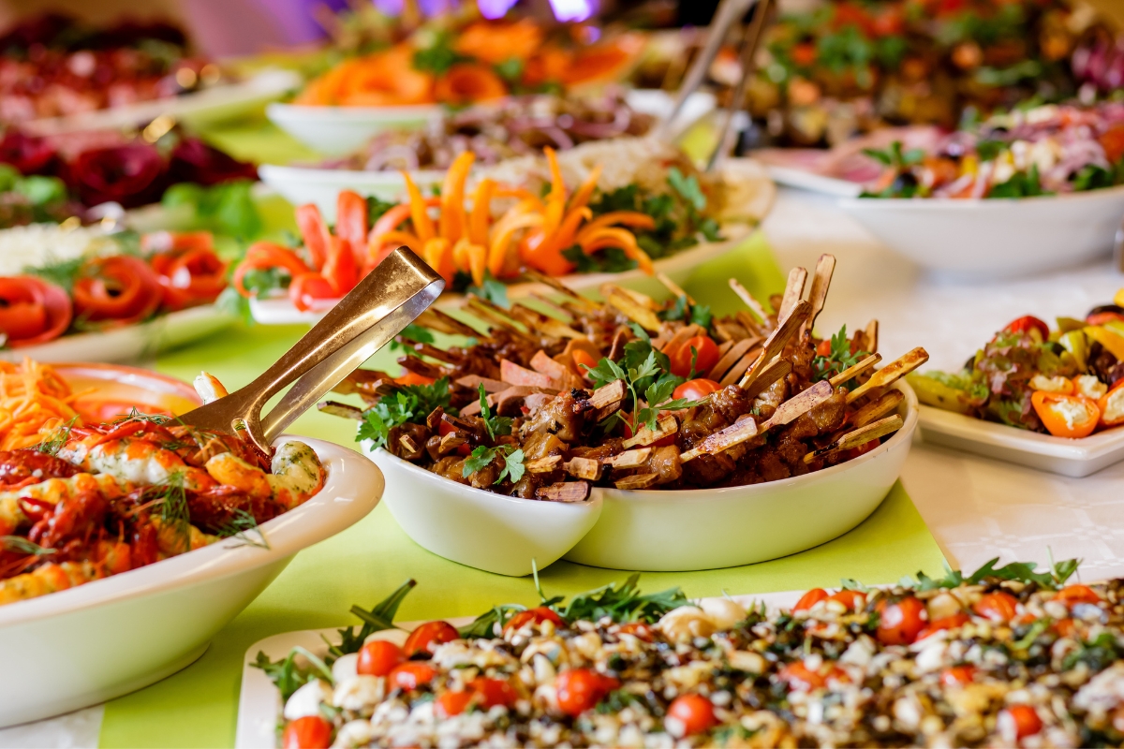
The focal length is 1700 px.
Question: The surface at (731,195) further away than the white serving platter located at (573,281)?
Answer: Yes.

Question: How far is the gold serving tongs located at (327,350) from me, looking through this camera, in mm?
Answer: Close to 949 millimetres.

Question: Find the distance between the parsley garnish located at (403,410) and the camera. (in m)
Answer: Somewhere near 0.973 metres.

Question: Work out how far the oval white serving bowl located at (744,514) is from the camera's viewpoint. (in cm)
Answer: That's 92.0 centimetres.

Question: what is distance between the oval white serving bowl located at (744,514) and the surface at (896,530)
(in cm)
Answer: ~11.2 centimetres

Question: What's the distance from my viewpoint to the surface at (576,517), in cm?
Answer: That's 89.2 centimetres.

